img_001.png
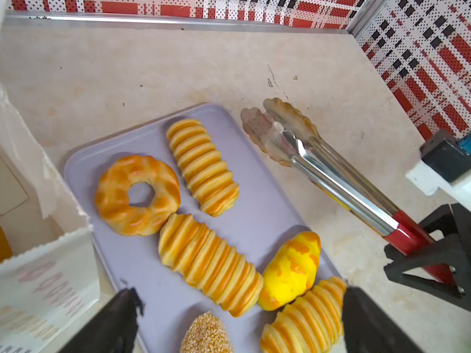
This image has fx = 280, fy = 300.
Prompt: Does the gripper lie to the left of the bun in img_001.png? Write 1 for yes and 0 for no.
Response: 0

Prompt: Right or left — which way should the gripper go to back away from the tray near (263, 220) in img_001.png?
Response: Left

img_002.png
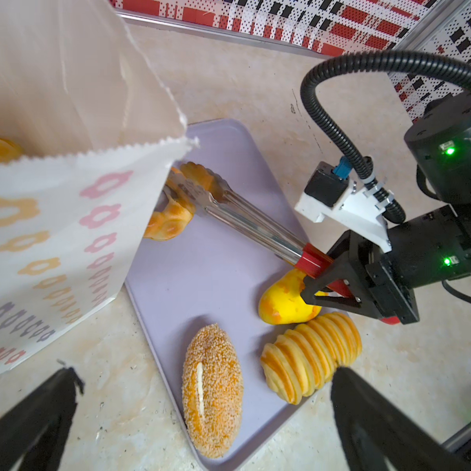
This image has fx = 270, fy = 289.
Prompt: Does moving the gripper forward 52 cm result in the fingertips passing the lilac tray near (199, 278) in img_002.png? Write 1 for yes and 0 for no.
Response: 1

